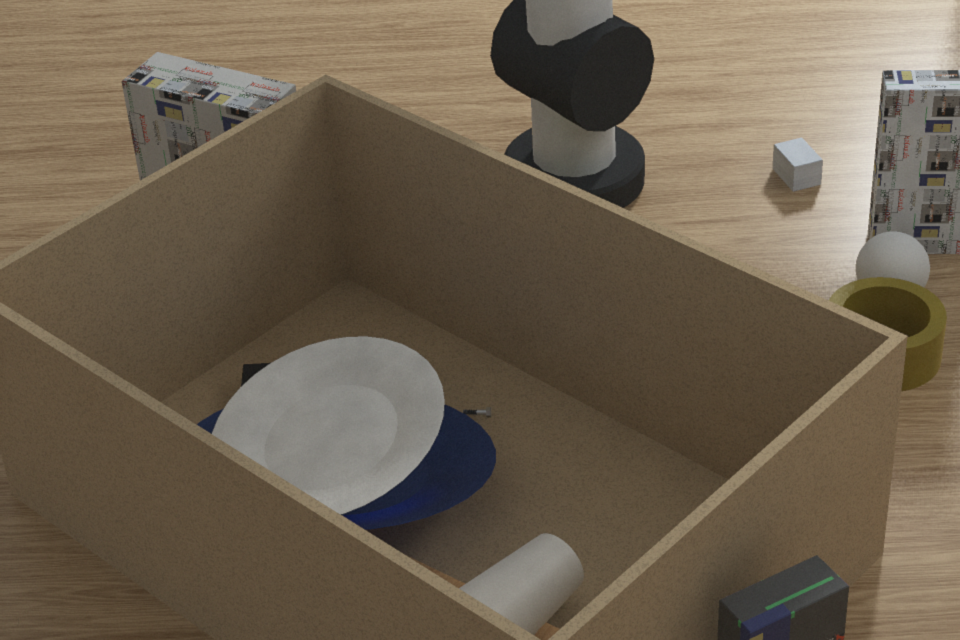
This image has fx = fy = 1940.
Input: I need to know: is the plate at (338, 418) nearer the camera than the block at (797, 164) is?
Options: Yes | No
Output: Yes
Input: The cup at (530, 582) vs the ball at (893, 258): is the first one nearer the camera?
Options: No | Yes
Output: Yes
Input: What is the true 3D distance from the block at (797, 164) to the plate at (338, 418)?
Options: 41cm | 28cm | 61cm | 18cm
Output: 61cm
Input: What's the spatial distance between the cup at (530, 582) and the ball at (893, 258)?
Options: 10cm | 30cm | 18cm | 51cm
Output: 51cm
Input: the depth at the point at (348, 541)?
Options: 61cm | 29cm | 14cm | 127cm
Output: 127cm
Input: For this image, determine the depth of the point at (134, 420).
Options: 140cm | 80cm | 45cm | 246cm
Output: 140cm
